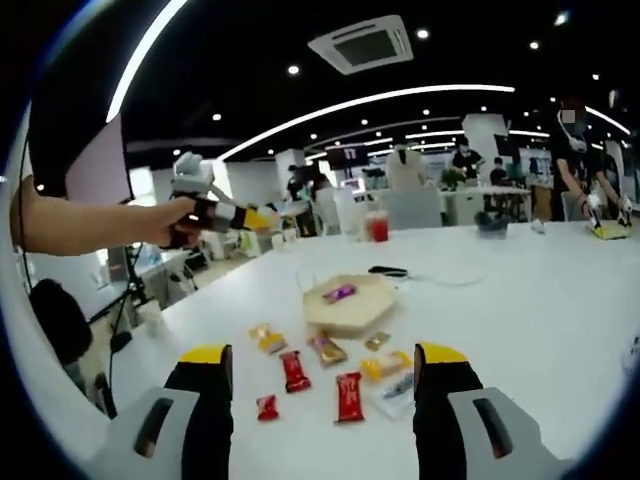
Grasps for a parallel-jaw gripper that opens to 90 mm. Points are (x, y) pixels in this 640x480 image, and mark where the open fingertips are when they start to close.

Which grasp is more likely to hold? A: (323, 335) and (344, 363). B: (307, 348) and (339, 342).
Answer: B

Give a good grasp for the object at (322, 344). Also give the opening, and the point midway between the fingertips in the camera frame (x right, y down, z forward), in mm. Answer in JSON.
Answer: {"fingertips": [[312, 355], [339, 343]], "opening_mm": 52, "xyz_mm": [3, 170, 329]}

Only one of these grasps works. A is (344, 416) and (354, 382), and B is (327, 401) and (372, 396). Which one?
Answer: B

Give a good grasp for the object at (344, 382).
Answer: [[331, 397], [368, 393]]

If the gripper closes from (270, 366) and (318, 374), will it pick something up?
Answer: Yes

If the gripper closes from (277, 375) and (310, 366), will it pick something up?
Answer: Yes

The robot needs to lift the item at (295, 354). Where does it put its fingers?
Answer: [[279, 373], [308, 366]]

